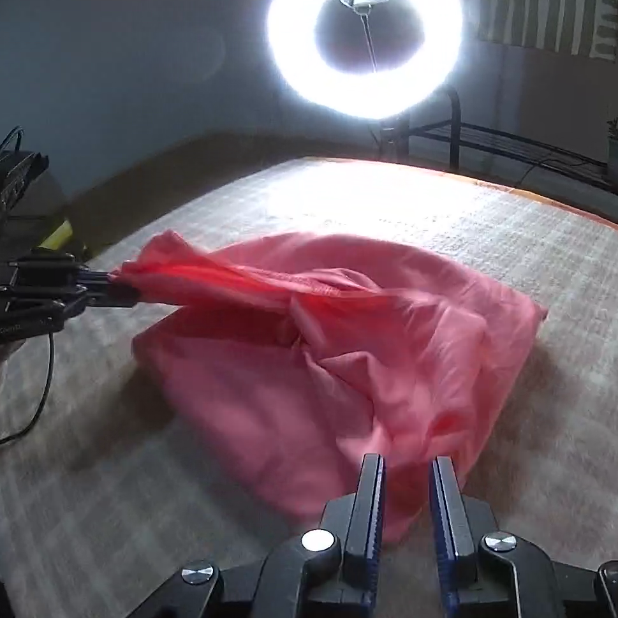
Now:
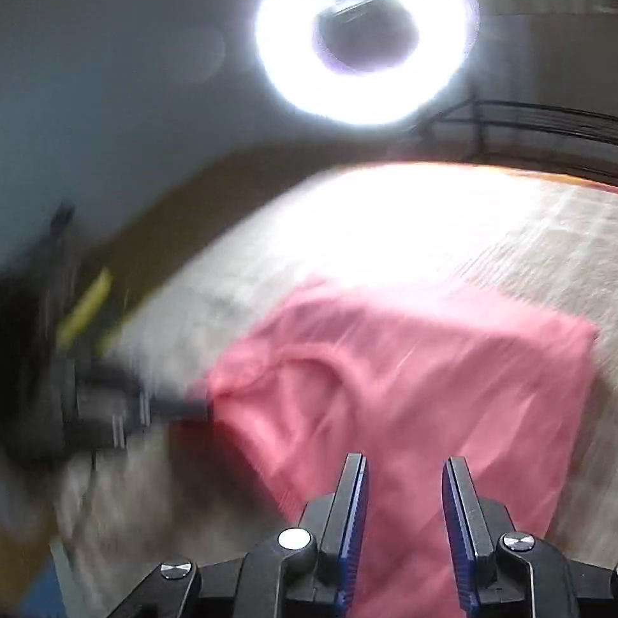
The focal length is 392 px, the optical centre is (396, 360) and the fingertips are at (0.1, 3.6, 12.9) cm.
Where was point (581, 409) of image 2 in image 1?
[522, 380]
